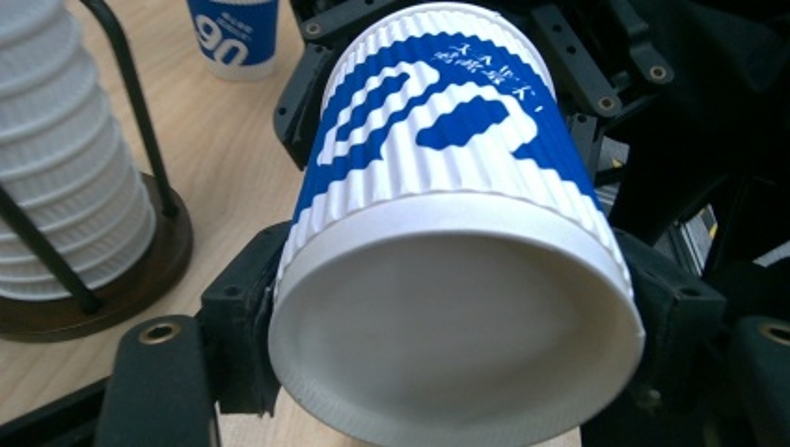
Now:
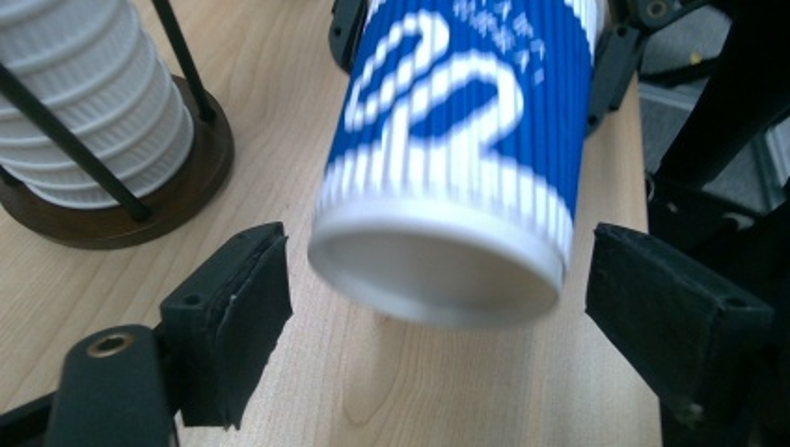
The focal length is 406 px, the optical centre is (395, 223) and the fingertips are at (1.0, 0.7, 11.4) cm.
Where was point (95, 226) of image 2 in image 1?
[40, 318]
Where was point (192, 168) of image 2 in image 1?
[150, 261]
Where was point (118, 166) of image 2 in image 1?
[77, 260]
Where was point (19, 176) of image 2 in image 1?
out of view
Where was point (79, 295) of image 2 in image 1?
[9, 391]
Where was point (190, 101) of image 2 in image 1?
[156, 198]
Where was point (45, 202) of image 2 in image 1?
out of view
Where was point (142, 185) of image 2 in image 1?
[97, 277]
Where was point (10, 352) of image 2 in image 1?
out of view
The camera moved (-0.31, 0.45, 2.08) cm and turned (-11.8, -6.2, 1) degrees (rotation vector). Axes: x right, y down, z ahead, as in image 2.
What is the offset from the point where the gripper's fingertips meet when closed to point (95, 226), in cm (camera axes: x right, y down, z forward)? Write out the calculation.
In image 1: (40, 318)
Lens distortion: small
Corrected for the turn = (40, 318) rotated by (11.8, 6.2, -1) degrees = (120, 234)
Disparity in x = 120 - 95 = 25 px
Pixels from centre = 120 - 395 = -275 px
Depth = (focal length * move right - pixels from centre * move ahead) / disparity = (406 * (-0.31) - (-275) * 2.08) / 25 = (-125.86 - (-572)) / 25 = 446.14 / 25 = 17.8 cm
Right of the camera ~ -13.3 cm
Down from the camera ~ 0.1 cm
From the fingertips = (right, down, depth) - fingertips = (-13.3, 0.1, 17.8) - (1.0, 0.7, 11.4) = (-14.3, -0.6, 6.4) cm
Between the fingers? no
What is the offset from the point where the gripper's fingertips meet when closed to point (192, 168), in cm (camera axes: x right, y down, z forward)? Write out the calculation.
In image 1: (150, 261)
Lens distortion: small
Corrected for the turn = (150, 261) rotated by (11.8, 6.2, -1) degrees = (206, 181)
Disparity in x = 206 - 192 = 14 px
Pixels from centre = 206 - 395 = -189 px
Depth = (focal length * move right - pixels from centre * move ahead) / disparity = (406 * (-0.31) - (-189) * 2.08) / 14 = (-125.86 - (-393.12)) / 14 = 267.26 / 14 = 19.1 cm
Right of the camera = (x - centre x) * depth / focal length = (192 - 395) * 19.1 / 406 = -9.6 cm
Down from the camera = (y - centre y) * depth / focal length = (168 - 223) * 19.1 / 406 = -2.6 cm
From the fingertips = (right, down, depth) - fingertips = (-9.6, -2.6, 19.1) - (1.0, 0.7, 11.4) = (-10.6, -3.3, 7.7) cm
Between the fingers? no
